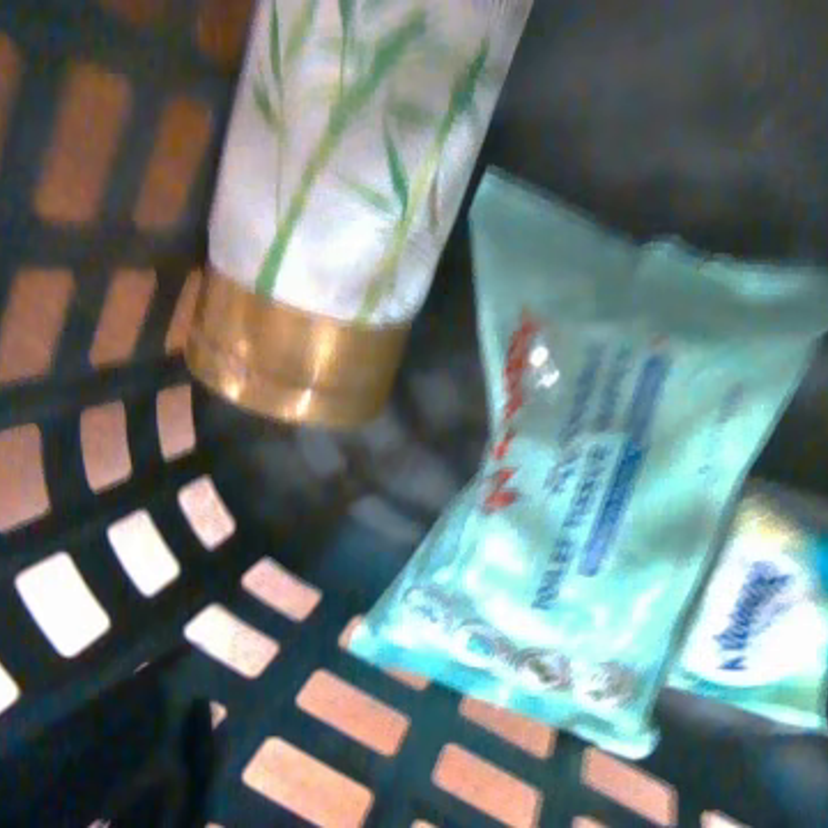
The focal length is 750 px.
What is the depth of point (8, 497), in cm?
14.3
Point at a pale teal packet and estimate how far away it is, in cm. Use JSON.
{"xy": [592, 520], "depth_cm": 16.2}
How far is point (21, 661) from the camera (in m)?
0.135
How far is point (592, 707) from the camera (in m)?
0.177
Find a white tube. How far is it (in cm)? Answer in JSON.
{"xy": [350, 187], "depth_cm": 14.4}
